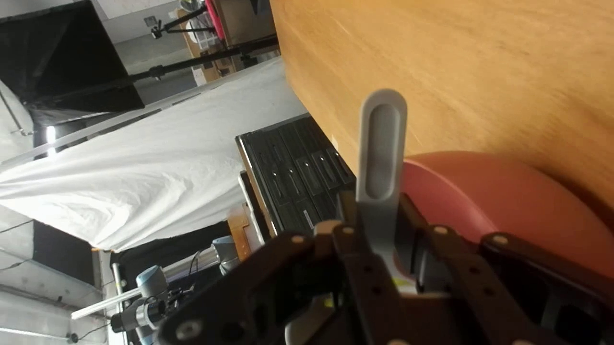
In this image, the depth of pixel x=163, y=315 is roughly 136cm.
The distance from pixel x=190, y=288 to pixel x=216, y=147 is 80cm.
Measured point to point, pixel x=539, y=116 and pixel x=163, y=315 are 148cm apart.
